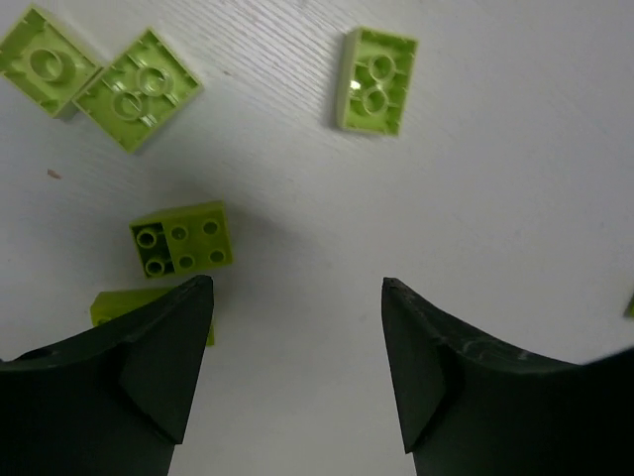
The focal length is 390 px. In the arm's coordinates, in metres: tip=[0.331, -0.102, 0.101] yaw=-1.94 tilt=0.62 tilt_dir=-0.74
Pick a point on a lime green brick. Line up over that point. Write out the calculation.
Lime green brick: pixel (111, 304)
Where the gripper would land: (264, 227)
Gap right in the picture ≈ -0.086 m
Gap up in the picture ≈ -0.035 m
Picture right, in the arm's axes = (cos(yaw), sin(yaw)) = (cos(-1.94), sin(-1.94)) = (-0.361, -0.933)
Picture up, in the arm's axes = (-sin(yaw), cos(yaw)) = (0.933, -0.361)
Move = gap right × picture right + gap up × picture up = -0.086 × (-0.361, -0.933) + (-0.035) × (0.933, -0.361) = (-0.002, 0.093) m
New position = tip + move = (0.331, -0.102) + (-0.002, 0.093) = (0.329, -0.009) m
Length of the move = √((-0.002)² + 0.093²) = 0.093 m
Lined up already (within 0.02 m)? 0.093 ≥ 0.02, so no
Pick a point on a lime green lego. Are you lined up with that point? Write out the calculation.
Lime green lego: pixel (377, 64)
Where the gripper would land: (264, 227)
Gap right in the picture ≈ 0.057 m
Gap up in the picture ≈ 0.086 m
Picture right, in the arm's axes = (cos(yaw), sin(yaw)) = (cos(-1.94), sin(-1.94)) = (-0.361, -0.933)
Picture up, in the arm's axes = (-sin(yaw), cos(yaw)) = (0.933, -0.361)
Move = gap right × picture right + gap up × picture up = 0.057 × (-0.361, -0.933) + 0.086 × (0.933, -0.361) = (0.060, -0.084) m
New position = tip + move = (0.331, -0.102) + (0.060, -0.084) = (0.391, -0.186) m
Length of the move = √(0.060² + (-0.084)²) = 0.103 m
Lined up (within 0.02 m)? 0.103 ≥ 0.02, so no
